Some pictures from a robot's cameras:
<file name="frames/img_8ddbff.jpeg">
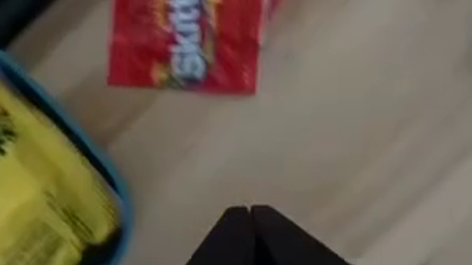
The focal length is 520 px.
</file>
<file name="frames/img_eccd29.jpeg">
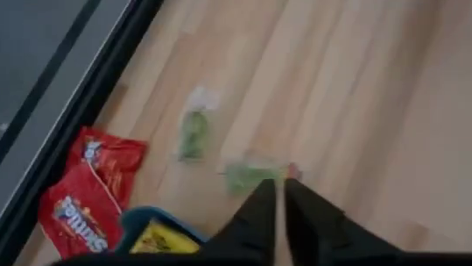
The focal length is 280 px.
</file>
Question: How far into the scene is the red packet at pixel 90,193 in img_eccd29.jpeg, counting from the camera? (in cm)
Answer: approximately 25.5 cm

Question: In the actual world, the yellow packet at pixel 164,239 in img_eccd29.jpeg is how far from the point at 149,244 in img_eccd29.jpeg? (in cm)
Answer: approximately 1.5 cm

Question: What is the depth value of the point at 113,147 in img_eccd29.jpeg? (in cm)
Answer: approximately 27.1 cm

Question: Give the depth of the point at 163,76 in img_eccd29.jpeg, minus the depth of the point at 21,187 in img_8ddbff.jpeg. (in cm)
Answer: 10.2 cm

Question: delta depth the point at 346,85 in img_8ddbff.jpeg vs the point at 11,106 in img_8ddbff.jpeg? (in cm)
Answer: approximately 3.9 cm

